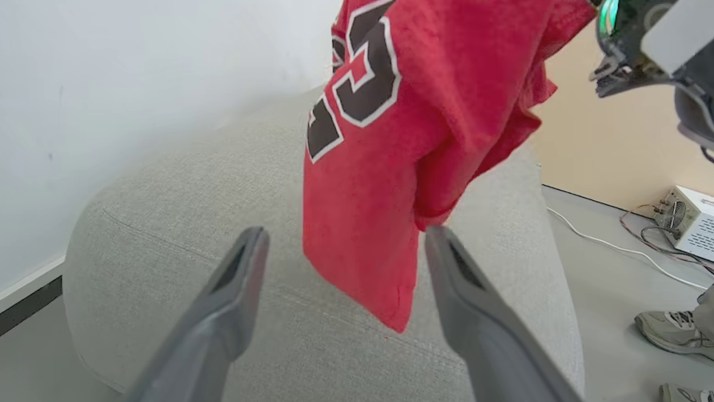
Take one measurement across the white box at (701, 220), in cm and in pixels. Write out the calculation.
True size ≈ 20.9 cm
Edge pixels: (689, 254), (711, 196)
Apparent size = √((711 − 689)² + (254 − 196)²) = 62 px
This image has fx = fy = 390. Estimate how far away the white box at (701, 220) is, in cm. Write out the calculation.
Depth = focal length × true size ÷ apparent size = 390 × 20.9 ÷ 62 = 131.5 cm
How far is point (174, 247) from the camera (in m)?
0.379
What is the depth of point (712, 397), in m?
0.713
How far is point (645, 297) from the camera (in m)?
1.048
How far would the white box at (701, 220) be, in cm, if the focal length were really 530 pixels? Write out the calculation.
Depth = focal length × true size ÷ apparent size = 530 × 20.9 ÷ 62 = 178.7 cm
